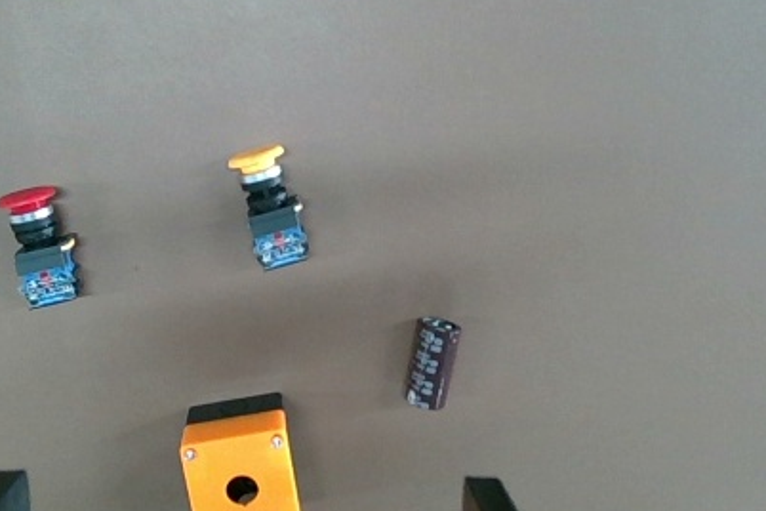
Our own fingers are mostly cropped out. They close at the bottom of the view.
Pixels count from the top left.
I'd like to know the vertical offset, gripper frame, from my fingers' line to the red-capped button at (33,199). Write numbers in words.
up: forty millimetres
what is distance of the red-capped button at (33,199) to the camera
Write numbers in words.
four hundred eighty-eight millimetres
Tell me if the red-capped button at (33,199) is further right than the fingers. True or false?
false
